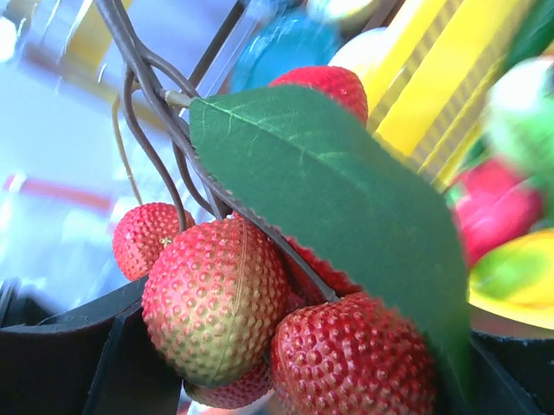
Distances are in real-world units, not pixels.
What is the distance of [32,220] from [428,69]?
715 millimetres

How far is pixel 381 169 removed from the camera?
66 mm

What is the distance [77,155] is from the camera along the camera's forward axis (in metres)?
0.643

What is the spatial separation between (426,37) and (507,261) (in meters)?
0.207

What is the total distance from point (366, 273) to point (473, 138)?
402 millimetres

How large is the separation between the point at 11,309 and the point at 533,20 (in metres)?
0.537

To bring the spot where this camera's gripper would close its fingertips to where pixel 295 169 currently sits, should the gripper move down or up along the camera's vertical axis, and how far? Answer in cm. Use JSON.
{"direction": "up", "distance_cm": 2.6}

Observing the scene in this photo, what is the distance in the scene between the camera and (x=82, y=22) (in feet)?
0.949

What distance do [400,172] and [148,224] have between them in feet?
0.268

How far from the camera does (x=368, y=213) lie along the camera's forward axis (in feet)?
0.210

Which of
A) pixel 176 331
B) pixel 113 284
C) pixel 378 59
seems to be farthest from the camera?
pixel 113 284

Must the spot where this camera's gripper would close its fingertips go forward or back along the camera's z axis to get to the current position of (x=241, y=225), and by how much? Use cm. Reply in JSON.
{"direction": "back", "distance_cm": 7.0}

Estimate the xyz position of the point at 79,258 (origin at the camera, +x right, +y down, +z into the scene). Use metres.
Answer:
(-0.456, 0.103, 0.752)

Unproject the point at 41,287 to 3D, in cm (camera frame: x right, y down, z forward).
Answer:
(-52.4, 16.1, 72.6)

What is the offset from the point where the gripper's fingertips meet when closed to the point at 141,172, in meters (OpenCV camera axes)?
(-0.283, -0.099, 0.529)

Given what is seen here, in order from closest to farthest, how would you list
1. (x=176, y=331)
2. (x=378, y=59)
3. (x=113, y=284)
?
(x=176, y=331), (x=378, y=59), (x=113, y=284)

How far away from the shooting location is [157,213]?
0.114 metres

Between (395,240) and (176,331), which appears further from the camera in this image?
(395,240)

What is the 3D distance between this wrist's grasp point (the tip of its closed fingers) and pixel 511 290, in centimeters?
25.0

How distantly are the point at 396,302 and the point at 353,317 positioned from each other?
0.037 ft

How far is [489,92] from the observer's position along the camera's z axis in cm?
37.2

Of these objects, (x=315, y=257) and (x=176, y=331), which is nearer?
(x=176, y=331)

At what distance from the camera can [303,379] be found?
0.062 m

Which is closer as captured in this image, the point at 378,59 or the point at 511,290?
the point at 378,59

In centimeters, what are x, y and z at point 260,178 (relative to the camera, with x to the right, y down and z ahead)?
(-0.5, -0.7, 6.9)

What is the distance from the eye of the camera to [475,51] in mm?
335

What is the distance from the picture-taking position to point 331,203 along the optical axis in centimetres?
6.6
